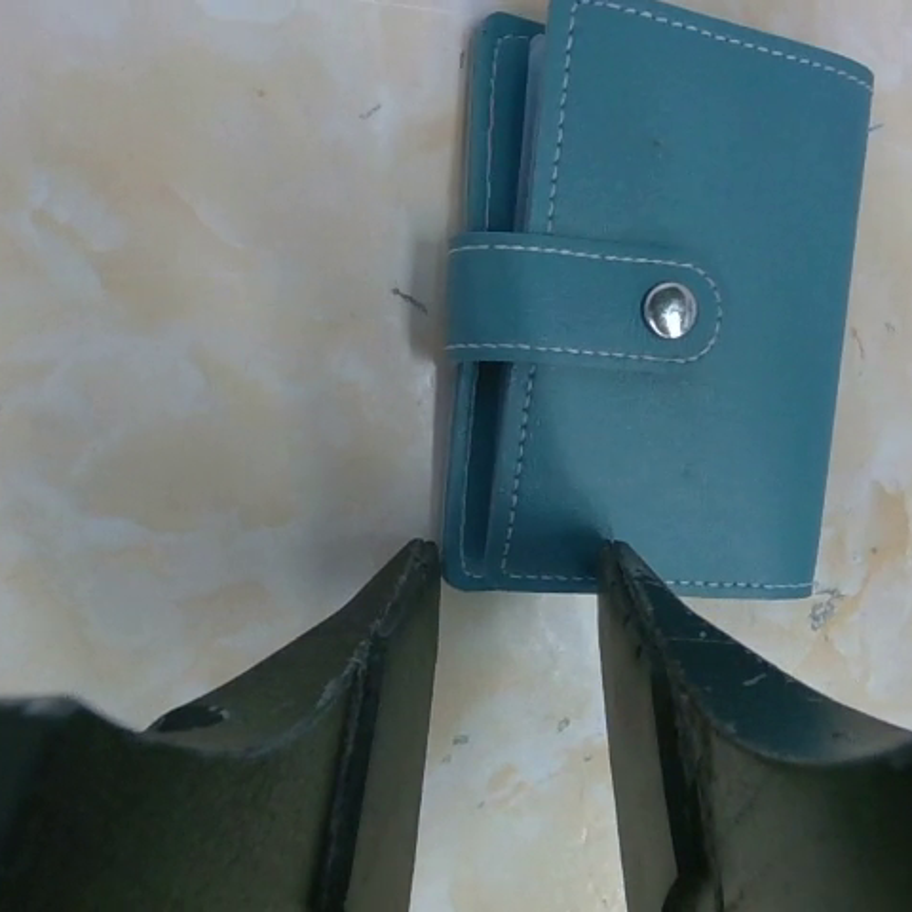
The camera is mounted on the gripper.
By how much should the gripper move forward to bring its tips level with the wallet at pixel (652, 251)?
3.6 cm
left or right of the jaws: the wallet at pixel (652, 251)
Right
